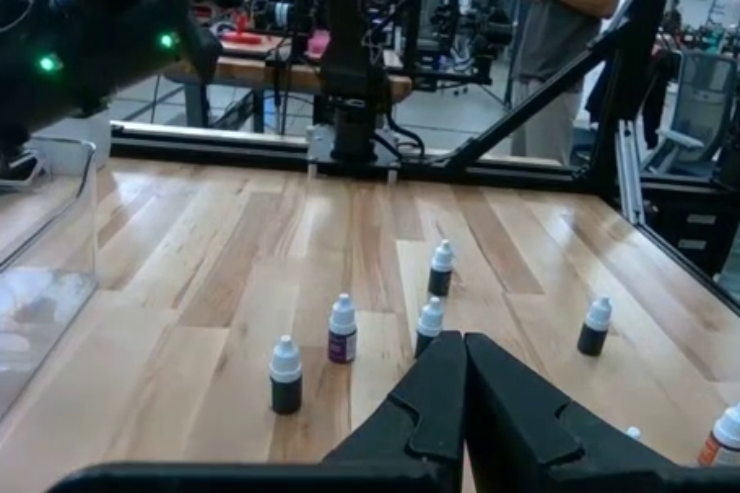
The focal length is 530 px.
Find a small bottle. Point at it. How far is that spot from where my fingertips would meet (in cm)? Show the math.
Where the fingertips would meet: pixel (471, 361), depth ≈ 11.0 cm
Small bottle: pixel (343, 314), depth ≈ 35.2 cm
Ahead = object depth - fingertip depth = 35.2 - 11.0 = 24.2 cm
Right of the fingertips ≈ -6.2 cm
Down from the fingertips ≈ 1.1 cm
Distance = √(ahead² + right² + down²) = √(24.2² + (-6.2)² + 1.1²) = 25.0 cm
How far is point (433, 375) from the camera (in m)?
0.084
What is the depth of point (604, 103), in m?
0.743
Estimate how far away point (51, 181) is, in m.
0.577
